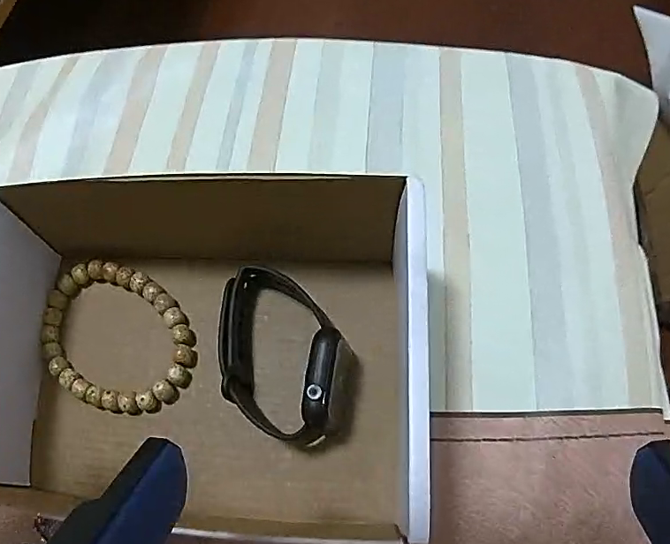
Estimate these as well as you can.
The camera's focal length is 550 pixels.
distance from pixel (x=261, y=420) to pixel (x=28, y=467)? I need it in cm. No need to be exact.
Close to 12 cm.
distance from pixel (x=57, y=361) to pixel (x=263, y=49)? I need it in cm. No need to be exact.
Close to 21 cm.
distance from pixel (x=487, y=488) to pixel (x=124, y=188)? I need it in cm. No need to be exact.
Close to 19 cm.
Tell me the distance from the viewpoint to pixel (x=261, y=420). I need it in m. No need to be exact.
It's 0.22 m away.
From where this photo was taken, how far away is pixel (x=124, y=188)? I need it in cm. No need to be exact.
It's roughly 20 cm from the lens.
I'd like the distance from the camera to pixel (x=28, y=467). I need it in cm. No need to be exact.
The depth is 22 cm.
